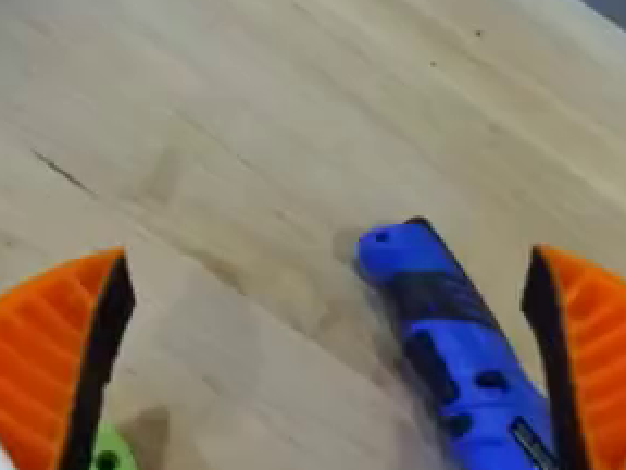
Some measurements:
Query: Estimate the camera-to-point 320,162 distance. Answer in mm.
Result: 432mm.
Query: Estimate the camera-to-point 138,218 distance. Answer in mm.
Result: 392mm.
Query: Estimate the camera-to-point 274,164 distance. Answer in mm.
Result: 424mm.
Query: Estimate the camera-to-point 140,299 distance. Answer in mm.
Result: 378mm.
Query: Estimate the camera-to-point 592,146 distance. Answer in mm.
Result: 488mm.
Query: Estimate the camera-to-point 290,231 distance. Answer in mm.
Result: 411mm.
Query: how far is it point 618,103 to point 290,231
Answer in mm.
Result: 243mm.
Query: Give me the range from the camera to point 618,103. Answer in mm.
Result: 508mm.
